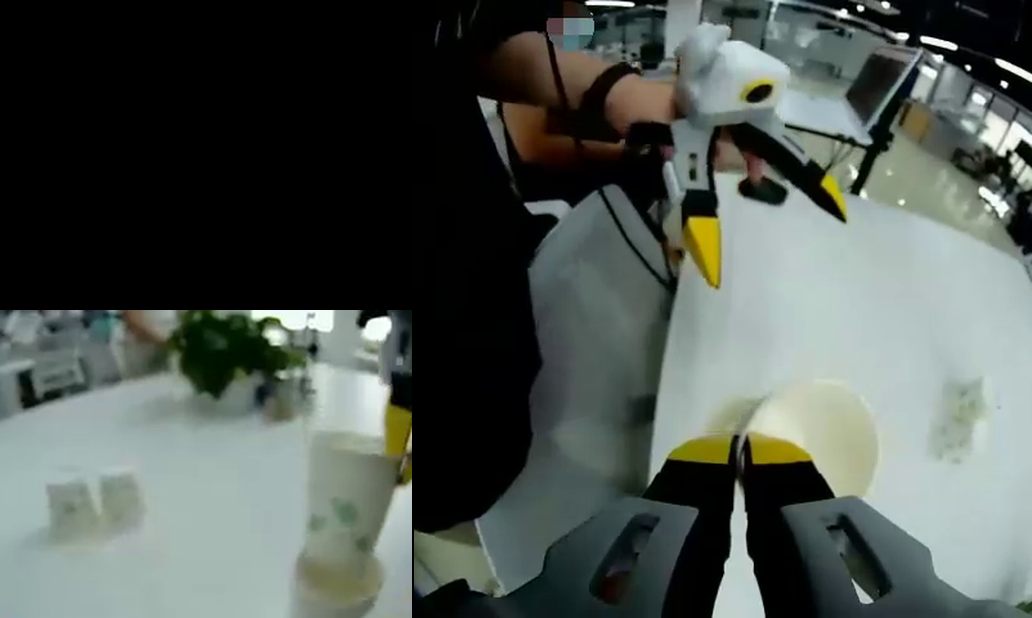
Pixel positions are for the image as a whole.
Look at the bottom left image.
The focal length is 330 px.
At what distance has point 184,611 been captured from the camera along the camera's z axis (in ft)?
1.014

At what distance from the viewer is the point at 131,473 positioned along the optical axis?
403 mm

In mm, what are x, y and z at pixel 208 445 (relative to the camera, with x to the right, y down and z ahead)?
(7, -39, 699)

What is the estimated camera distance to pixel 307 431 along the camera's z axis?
0.786 meters

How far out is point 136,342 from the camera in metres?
1.542

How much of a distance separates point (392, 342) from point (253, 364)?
25.97 inches

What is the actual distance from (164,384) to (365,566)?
1188 millimetres

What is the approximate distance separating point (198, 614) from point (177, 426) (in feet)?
1.861

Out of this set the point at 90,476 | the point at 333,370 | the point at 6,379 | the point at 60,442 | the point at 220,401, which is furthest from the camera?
the point at 6,379

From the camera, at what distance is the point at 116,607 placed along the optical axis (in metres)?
0.308

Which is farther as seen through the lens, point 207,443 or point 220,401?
point 220,401

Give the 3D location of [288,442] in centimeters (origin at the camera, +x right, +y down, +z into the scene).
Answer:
(18.8, -5.0, 72.4)

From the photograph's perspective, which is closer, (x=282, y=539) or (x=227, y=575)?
(x=227, y=575)

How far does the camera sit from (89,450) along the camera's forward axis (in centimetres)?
69.0

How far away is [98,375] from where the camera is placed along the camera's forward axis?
8.056ft

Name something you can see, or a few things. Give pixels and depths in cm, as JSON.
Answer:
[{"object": "white table", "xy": [173, 557], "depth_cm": 38.4}]

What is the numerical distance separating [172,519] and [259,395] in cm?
56.7

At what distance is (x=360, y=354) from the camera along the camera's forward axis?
3244 millimetres
